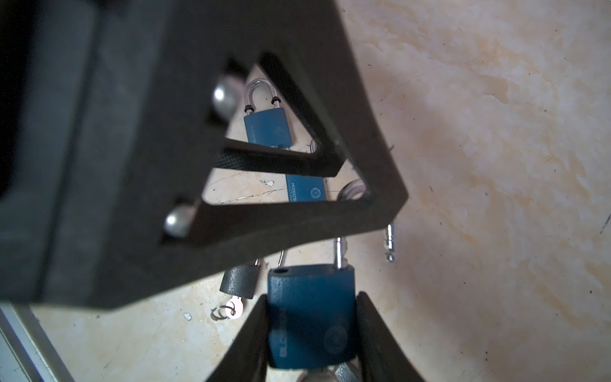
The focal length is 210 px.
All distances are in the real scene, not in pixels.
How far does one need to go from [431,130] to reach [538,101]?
132 mm

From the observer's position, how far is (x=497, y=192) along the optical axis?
0.737 feet

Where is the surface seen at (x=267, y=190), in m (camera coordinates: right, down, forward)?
(-0.044, 0.004, 0.225)

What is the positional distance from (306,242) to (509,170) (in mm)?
275

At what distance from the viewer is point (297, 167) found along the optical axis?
0.11m

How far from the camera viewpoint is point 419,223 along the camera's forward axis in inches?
8.61

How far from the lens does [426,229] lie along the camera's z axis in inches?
8.57

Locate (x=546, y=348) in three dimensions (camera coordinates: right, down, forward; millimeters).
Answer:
(222, 141, 199)

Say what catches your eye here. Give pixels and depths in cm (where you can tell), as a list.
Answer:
- silver key [347, 374]
- blue padlock [310, 317]: 8.5 cm

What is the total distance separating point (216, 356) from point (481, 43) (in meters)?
0.43

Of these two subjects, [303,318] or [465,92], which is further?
[465,92]

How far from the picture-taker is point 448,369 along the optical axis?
19.6 cm

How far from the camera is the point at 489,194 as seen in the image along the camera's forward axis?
22.4 cm

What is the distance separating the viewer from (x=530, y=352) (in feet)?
0.65

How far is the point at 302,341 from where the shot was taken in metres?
0.08

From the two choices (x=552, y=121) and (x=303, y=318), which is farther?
(x=552, y=121)

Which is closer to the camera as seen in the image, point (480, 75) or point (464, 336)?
point (464, 336)

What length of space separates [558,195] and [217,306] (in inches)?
14.34
